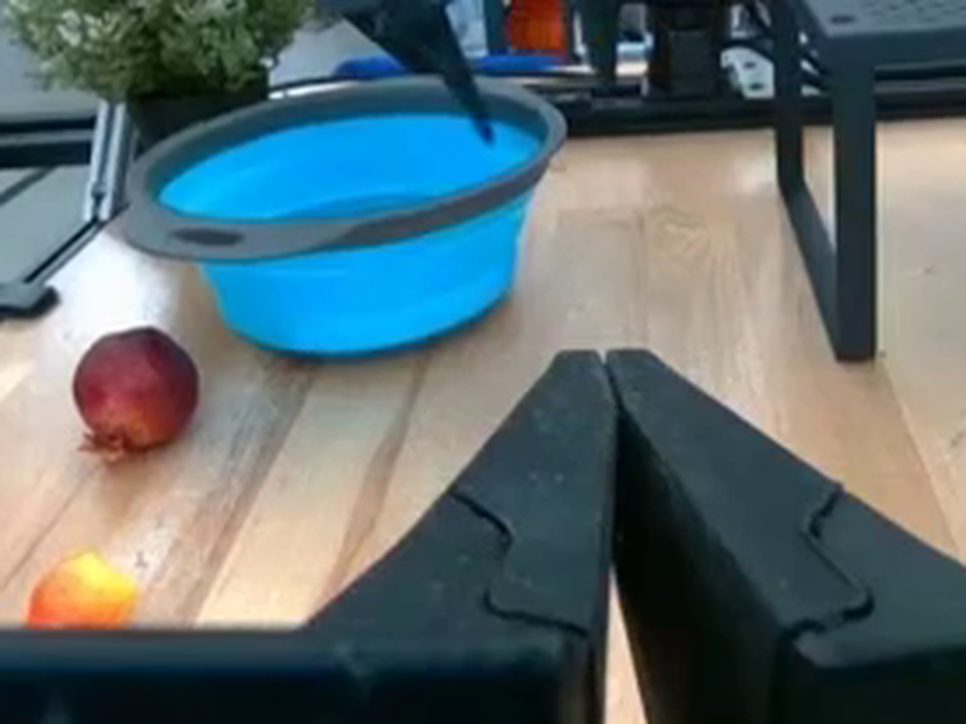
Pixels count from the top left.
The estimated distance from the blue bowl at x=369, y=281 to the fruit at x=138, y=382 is 96 millimetres.
